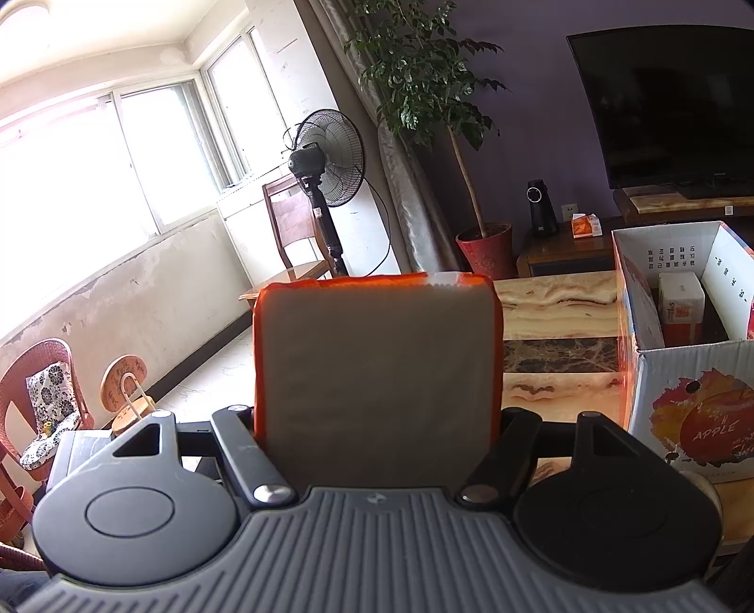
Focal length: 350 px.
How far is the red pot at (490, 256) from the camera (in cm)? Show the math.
Actual size ~ 21.2 cm
Edges: (464, 255), (512, 249)
Apparent size = sqrt((512 - 464)**2 + (255 - 249)**2) = 48 px
Distance = focal length * actual size / apparent size = 350 * 21.2 / 48 = 154.6 cm
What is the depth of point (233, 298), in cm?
265.6
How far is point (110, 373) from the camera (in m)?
1.212
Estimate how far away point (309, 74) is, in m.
1.341
